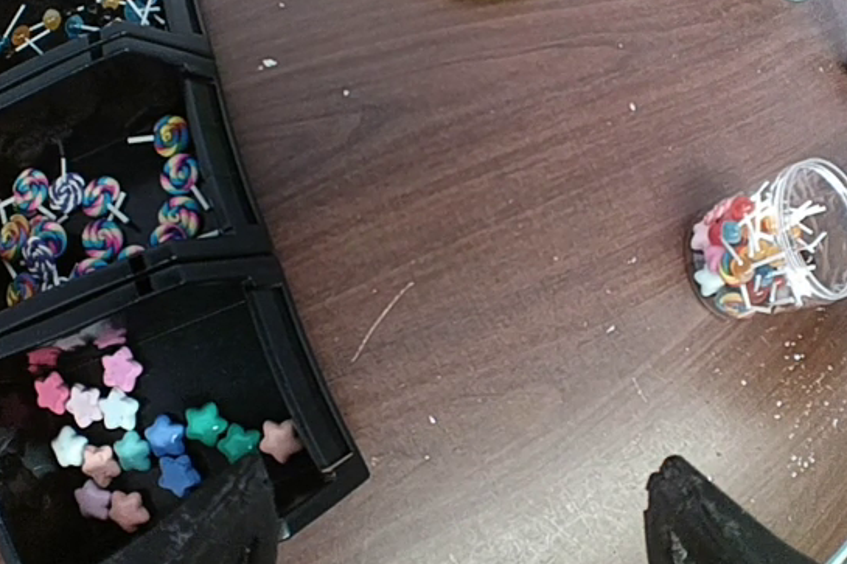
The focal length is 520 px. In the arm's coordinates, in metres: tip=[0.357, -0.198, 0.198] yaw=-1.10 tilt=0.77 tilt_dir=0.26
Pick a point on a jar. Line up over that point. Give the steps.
Jar: pixel (782, 246)
Spot straight below the gripper: (391, 425)
Gap right in the image ~ 0.202 m
Gap up in the image ~ 0.086 m
Image right, in the arm's axes = (cos(yaw), sin(yaw)) = (cos(-1.10), sin(-1.10)) = (0.454, -0.891)
Image up, in the arm's axes = (-sin(yaw), cos(yaw)) = (0.891, 0.454)
Move = gap right * image right + gap up * image up = 0.202 * (0.454, -0.891) + 0.086 * (0.891, 0.454) = (0.168, -0.141) m
New position = tip + move = (0.357, -0.198) + (0.168, -0.141) = (0.525, -0.339) m
Length of the move = sqrt(0.168**2 + (-0.141)**2) = 0.219 m
Lined up before the move (within 0.02 m)? 0.219 >= 0.02, so no
